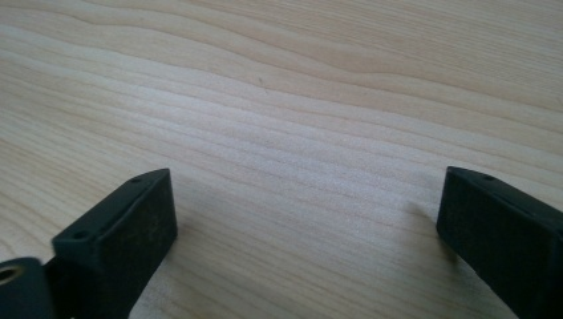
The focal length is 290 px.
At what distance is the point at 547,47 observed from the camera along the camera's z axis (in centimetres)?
14.0

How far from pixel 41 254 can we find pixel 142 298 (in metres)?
0.04

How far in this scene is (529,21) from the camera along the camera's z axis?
0.487 ft

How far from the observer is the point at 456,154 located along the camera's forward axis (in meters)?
0.11

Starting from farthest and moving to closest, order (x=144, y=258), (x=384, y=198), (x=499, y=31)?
(x=499, y=31) > (x=384, y=198) > (x=144, y=258)

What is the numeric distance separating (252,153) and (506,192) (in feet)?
0.26

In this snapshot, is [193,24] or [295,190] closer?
[295,190]

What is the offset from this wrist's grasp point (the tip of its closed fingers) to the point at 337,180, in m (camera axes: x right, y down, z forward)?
(0.012, 0.001, -0.006)

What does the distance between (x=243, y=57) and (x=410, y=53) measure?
8.0cm

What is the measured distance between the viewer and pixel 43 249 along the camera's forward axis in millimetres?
94

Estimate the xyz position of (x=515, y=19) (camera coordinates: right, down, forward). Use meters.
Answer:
(0.122, -0.073, 0.149)

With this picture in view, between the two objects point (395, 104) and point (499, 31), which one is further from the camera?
point (499, 31)

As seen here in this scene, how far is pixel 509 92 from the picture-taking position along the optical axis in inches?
4.98

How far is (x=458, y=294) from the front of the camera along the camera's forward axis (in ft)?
0.29

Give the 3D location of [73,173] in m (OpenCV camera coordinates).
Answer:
(-0.077, 0.005, 0.107)

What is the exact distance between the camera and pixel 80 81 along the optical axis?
0.420 feet

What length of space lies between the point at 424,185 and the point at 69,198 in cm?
12.8

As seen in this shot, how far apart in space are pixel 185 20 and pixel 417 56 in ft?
0.38

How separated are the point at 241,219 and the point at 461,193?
67mm

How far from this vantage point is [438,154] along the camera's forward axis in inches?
4.40

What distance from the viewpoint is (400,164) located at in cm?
11.0

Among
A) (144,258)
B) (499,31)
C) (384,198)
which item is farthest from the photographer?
(499,31)

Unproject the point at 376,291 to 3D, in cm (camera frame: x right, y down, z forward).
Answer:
(3.0, 4.1, 8.9)

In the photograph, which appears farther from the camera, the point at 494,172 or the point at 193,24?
the point at 193,24

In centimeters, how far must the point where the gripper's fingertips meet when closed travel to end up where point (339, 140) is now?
2.0

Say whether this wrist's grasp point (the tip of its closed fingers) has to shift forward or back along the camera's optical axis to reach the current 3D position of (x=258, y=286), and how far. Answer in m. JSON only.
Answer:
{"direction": "back", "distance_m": 0.023}

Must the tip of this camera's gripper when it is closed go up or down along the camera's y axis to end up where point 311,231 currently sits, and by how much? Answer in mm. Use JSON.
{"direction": "down", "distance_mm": 18}
